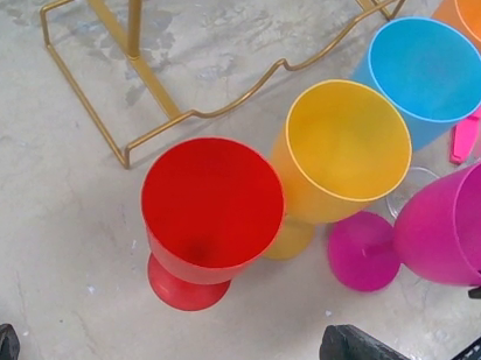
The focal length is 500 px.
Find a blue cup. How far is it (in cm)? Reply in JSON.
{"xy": [423, 66], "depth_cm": 37.5}
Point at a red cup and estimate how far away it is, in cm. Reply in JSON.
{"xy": [210, 197], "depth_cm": 34.9}
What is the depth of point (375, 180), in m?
0.343
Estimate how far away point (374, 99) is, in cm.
32.8
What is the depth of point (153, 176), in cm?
29.6
